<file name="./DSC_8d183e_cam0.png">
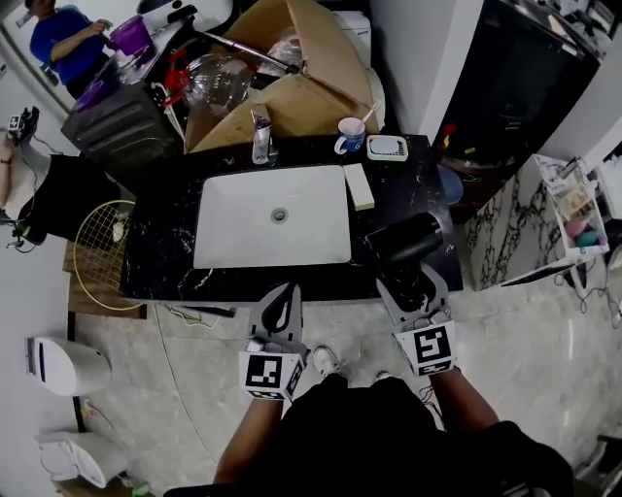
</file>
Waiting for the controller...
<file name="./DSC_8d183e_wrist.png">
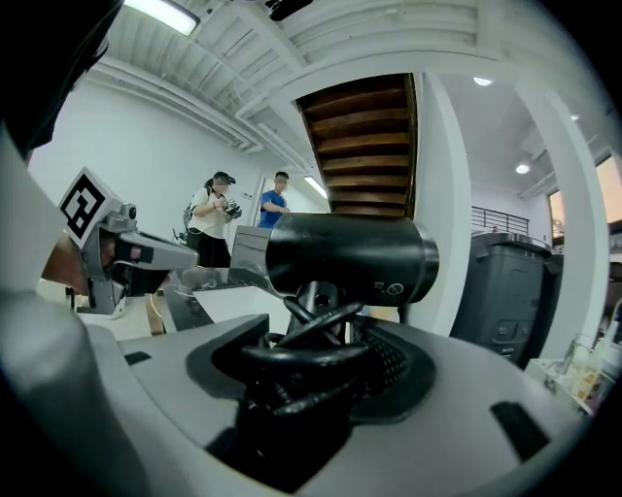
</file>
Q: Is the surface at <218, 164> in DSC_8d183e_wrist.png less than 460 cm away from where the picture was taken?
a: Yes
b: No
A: a
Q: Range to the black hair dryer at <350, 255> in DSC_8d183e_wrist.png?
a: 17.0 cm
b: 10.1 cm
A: b
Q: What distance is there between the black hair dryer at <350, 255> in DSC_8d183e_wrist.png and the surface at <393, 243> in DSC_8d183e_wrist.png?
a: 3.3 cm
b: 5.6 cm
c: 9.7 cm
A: a
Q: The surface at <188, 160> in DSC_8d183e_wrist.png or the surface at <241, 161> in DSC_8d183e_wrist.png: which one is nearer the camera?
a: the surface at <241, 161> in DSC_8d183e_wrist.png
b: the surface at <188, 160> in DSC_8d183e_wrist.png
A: b
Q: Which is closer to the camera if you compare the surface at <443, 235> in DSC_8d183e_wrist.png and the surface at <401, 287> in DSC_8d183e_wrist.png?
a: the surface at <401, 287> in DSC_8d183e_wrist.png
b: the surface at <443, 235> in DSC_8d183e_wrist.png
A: a
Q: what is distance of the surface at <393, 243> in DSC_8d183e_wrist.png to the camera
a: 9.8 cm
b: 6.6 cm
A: a
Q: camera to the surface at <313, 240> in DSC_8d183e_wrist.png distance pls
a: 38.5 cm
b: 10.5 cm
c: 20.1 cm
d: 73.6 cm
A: b
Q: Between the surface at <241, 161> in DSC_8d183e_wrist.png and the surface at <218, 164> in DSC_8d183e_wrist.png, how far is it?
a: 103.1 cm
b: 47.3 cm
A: b
